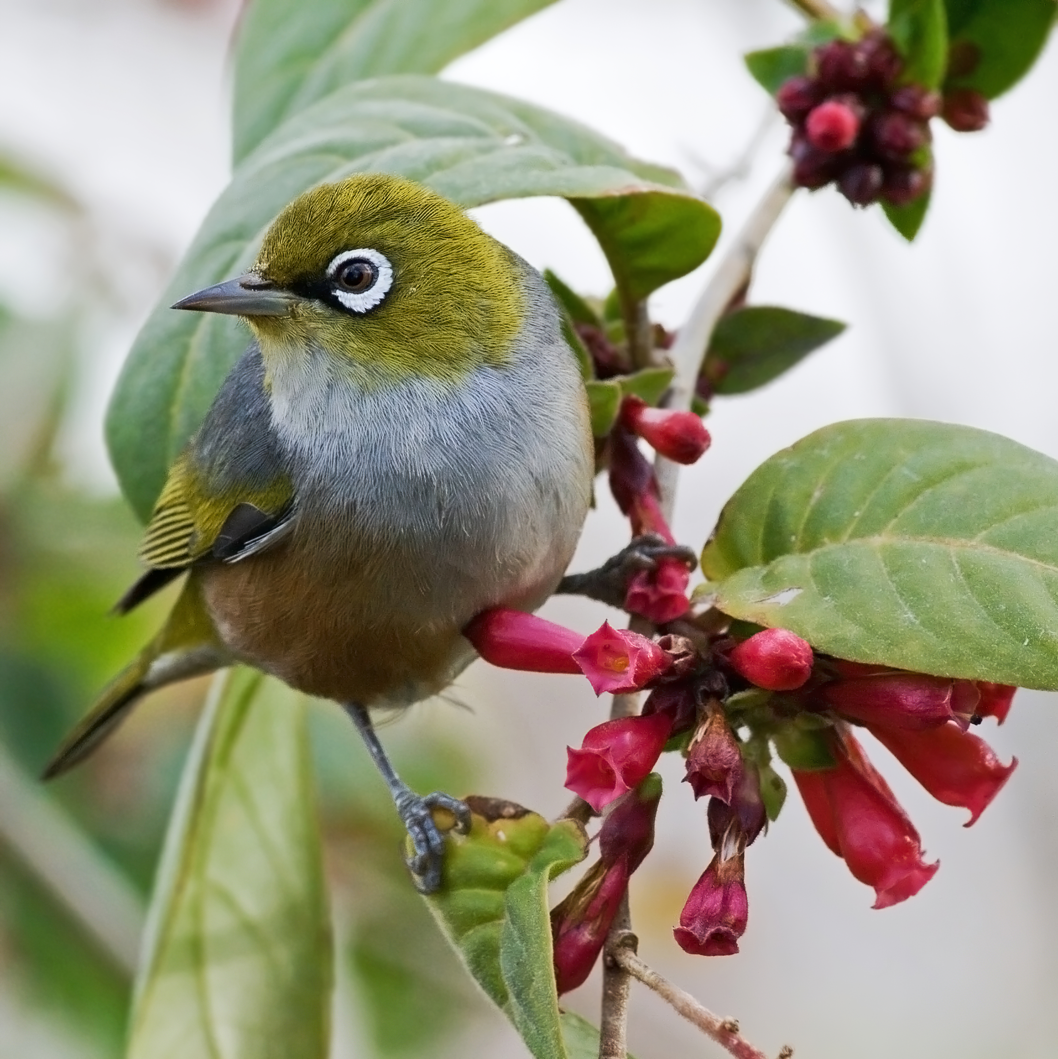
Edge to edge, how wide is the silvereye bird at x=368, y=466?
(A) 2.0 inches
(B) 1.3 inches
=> (A)
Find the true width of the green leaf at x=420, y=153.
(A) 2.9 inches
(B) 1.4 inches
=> (B)
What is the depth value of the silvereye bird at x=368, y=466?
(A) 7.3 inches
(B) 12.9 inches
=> (A)
